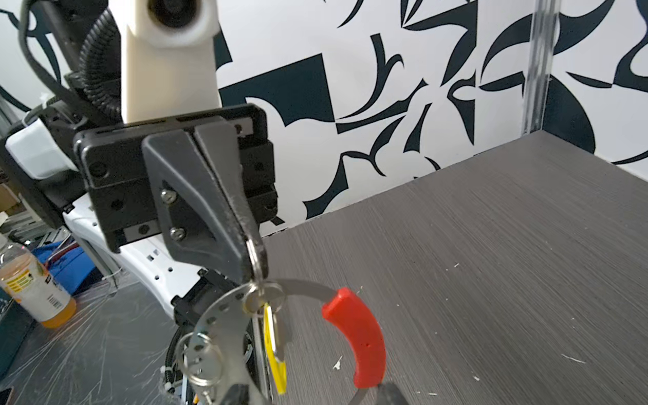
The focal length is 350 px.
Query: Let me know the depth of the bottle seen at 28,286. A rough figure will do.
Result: 24 in
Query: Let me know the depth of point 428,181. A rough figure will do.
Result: 30 in
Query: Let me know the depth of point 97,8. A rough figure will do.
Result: 8 in
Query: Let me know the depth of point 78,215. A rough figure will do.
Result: 18 in
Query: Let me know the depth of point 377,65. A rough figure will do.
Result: 28 in
